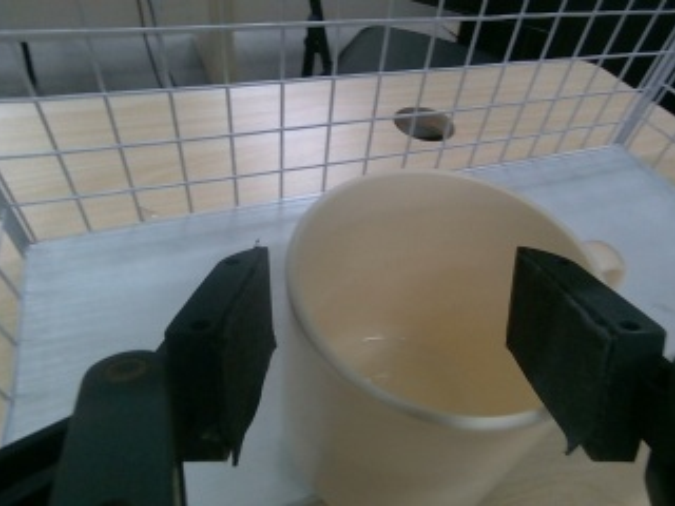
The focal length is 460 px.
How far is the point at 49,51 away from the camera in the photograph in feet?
5.91

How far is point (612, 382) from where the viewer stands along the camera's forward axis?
0.07m

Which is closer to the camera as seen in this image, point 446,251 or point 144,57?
point 446,251

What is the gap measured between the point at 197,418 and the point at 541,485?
0.17 m

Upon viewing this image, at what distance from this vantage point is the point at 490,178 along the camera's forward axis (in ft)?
0.99

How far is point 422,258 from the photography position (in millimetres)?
168

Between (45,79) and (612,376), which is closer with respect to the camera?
(612,376)

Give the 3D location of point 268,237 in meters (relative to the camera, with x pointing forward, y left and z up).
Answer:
(0.243, 0.036, 0.008)

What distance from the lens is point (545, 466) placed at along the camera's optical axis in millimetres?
189

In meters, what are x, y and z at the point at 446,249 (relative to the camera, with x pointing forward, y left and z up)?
(0.164, -0.039, 0.001)

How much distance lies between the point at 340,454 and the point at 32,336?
0.479ft

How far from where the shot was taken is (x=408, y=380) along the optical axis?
0.18m

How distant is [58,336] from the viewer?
7.57 inches

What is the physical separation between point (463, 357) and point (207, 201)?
0.18 meters

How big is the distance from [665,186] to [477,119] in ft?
0.47

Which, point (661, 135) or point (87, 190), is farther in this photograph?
point (661, 135)

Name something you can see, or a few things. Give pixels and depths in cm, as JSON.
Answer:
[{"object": "cream mug", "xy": [406, 348], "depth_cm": 18.8}]

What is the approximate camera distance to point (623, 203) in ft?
0.96
